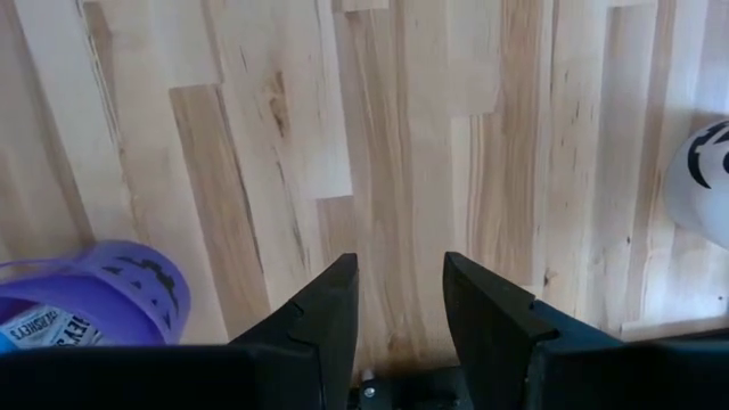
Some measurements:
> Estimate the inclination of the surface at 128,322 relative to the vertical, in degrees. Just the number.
7
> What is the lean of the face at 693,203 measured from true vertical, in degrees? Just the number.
10
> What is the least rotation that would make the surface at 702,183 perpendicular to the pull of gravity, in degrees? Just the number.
82
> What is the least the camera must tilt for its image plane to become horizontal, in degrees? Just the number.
17
